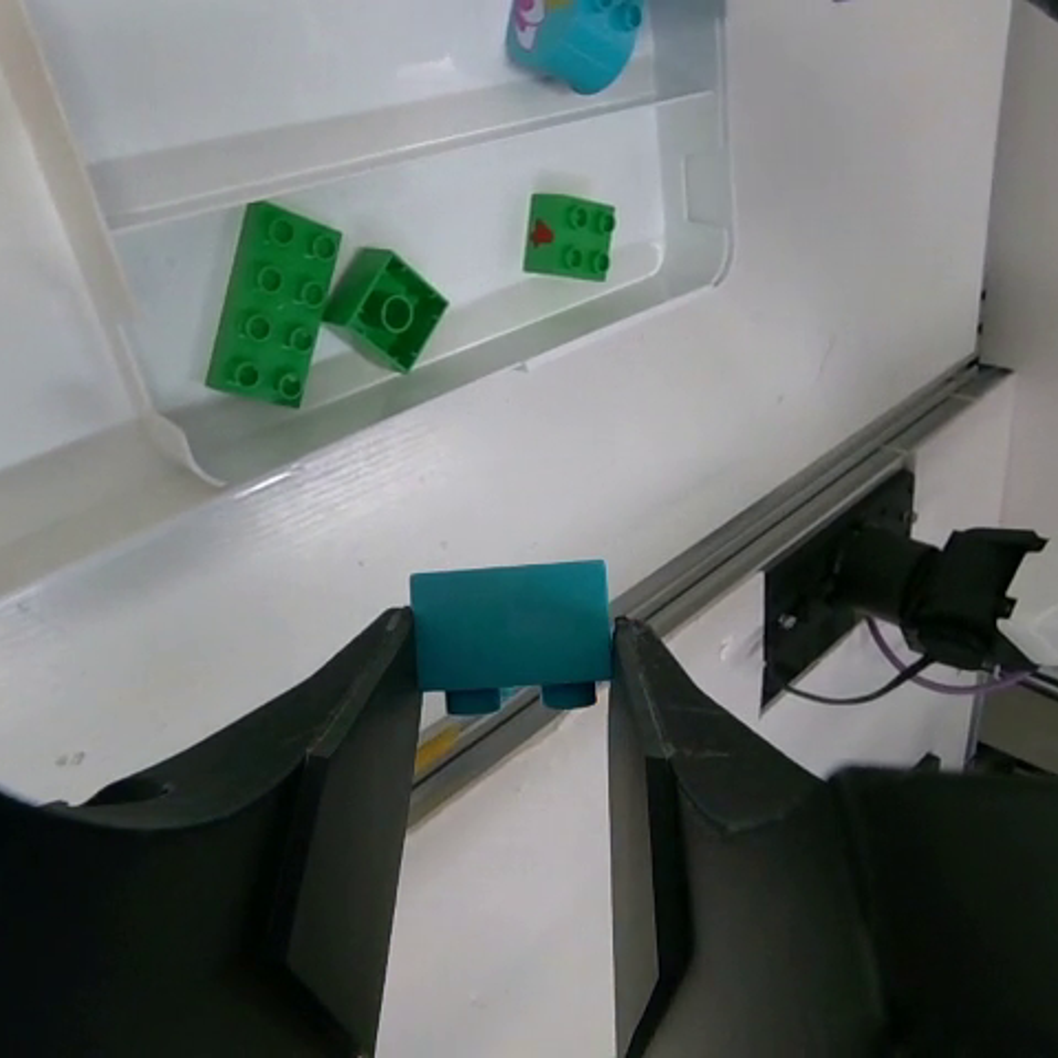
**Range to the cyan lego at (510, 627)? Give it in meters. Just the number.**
0.139

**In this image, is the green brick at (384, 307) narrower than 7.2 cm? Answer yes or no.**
Yes.

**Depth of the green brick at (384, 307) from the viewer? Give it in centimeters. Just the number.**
30.4

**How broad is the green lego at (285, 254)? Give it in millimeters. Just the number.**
31

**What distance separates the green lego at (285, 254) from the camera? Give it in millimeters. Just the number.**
287

